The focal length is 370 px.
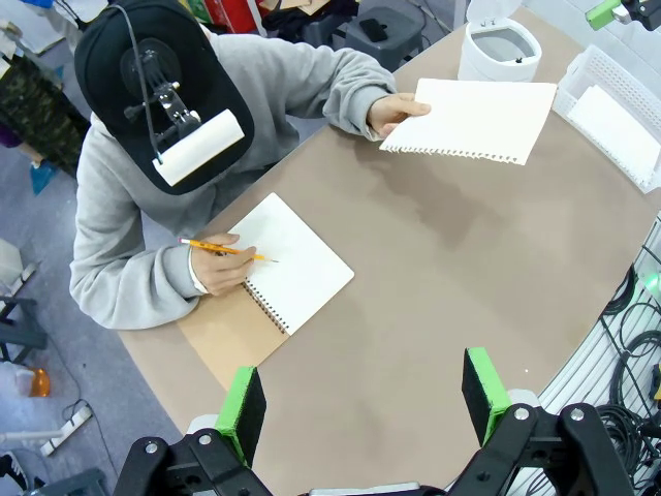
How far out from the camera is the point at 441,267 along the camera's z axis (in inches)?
22.56

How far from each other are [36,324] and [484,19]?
2.33 metres

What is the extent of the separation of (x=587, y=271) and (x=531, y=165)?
0.21 m

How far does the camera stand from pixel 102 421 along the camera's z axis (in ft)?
4.61

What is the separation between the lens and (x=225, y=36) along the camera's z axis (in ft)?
1.84

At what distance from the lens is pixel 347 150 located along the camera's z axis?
656 mm

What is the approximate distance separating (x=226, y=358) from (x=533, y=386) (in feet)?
1.62

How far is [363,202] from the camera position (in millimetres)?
622

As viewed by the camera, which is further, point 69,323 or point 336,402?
point 69,323

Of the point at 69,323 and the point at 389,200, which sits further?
the point at 69,323

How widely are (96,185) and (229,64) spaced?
30.0 cm

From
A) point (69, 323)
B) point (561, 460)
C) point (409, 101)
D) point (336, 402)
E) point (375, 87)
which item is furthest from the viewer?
point (69, 323)

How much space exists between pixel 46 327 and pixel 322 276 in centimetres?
184.9

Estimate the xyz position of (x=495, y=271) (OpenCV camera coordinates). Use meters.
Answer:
(0.266, 0.029, 0.559)

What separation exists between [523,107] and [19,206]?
274.1cm

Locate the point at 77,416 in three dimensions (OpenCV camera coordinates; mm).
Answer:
(-1215, 792, 1391)

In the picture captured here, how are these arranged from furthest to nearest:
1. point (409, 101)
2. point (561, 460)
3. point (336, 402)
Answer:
point (336, 402) → point (409, 101) → point (561, 460)

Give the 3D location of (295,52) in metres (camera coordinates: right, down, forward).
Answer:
(-0.060, -0.356, 0.596)

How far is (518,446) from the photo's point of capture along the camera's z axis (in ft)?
0.27

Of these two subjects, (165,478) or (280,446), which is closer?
(165,478)

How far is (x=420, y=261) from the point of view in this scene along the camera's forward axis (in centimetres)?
58.0

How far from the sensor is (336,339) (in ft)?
1.85

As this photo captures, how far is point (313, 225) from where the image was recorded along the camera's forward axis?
0.62 meters
